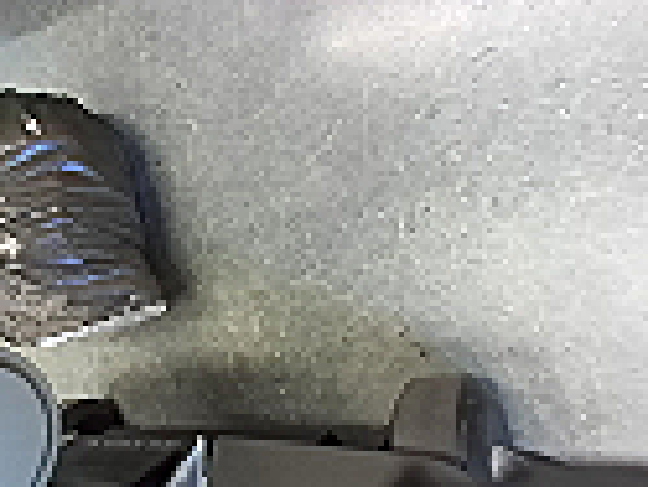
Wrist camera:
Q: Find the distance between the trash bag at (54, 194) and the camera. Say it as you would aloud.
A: forty-nine centimetres
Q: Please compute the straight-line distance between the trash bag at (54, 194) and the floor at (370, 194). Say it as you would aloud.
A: thirty-four centimetres
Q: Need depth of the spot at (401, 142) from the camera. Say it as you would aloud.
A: forty-six centimetres
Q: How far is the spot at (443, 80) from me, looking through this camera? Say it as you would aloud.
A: forty-three centimetres
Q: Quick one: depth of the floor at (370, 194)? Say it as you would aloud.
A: forty-eight centimetres
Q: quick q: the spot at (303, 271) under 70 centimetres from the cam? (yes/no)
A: yes
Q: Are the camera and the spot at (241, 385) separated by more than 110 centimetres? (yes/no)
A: no
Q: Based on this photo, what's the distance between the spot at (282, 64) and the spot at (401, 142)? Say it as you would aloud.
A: sixteen centimetres
